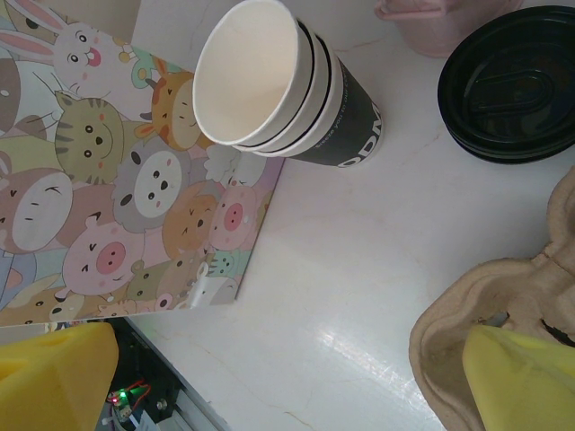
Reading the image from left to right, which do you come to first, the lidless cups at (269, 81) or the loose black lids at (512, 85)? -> the lidless cups
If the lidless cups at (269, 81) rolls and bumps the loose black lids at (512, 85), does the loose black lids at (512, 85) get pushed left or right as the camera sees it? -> right
